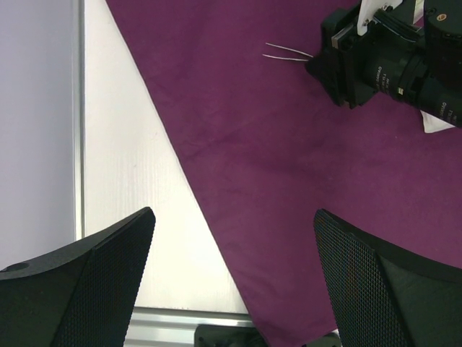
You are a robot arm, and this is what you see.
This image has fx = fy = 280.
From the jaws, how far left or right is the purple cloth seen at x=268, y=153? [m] right 0.043 metres
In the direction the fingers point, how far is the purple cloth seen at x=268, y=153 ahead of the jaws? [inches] 7.1 inches
